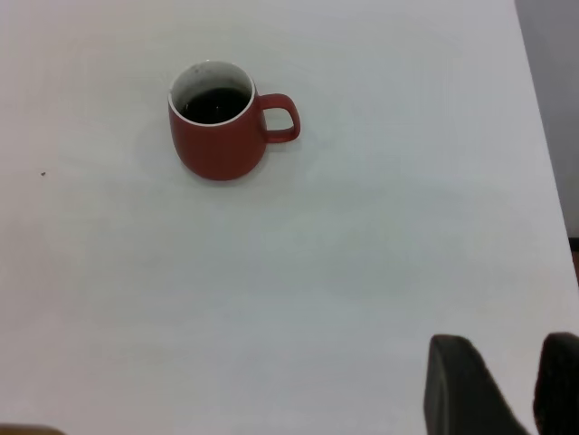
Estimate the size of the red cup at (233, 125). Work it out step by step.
Physical span ≈ 11.2 cm
Edges: (191, 67), (259, 161)
Span in pixels = √((259 − 191)² + (161 − 67)²) = 116 px
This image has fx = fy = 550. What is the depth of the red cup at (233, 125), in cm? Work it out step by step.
Depth = focal length × physical span / span in pixels = 550 × 11.2 / 116 = 53.1 cm
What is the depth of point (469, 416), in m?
0.09
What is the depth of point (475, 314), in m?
0.50
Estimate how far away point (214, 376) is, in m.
0.47
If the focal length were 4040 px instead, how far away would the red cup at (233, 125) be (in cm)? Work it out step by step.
Depth = focal length × physical span / span in pixels = 4040 × 11.2 / 116 = 390.1 cm
